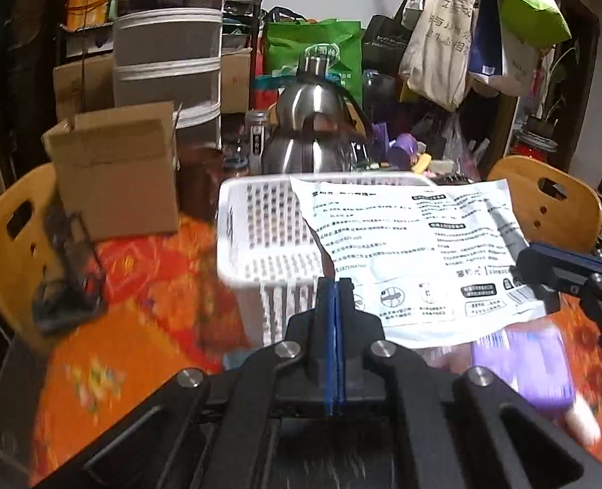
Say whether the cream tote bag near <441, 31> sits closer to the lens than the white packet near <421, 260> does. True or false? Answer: False.
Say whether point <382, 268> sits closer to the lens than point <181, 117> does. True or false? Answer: True.
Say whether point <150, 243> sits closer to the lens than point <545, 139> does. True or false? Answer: True.
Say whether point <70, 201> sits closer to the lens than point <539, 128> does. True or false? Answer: True.
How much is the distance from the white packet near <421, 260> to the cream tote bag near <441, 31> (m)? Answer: Roughly 0.93 m.
